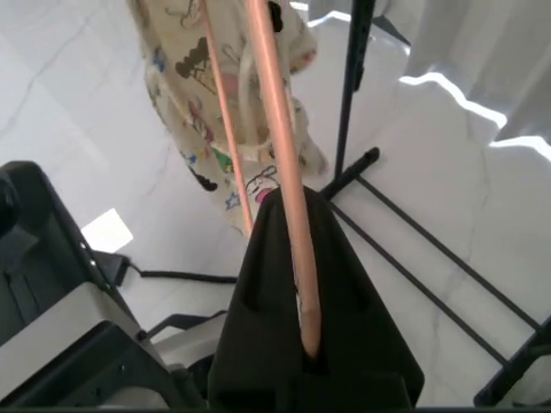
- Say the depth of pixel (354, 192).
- 1.27 m
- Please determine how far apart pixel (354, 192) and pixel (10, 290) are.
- 1.05 m
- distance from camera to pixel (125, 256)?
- 1.21 m
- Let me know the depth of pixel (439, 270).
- 1.14 m
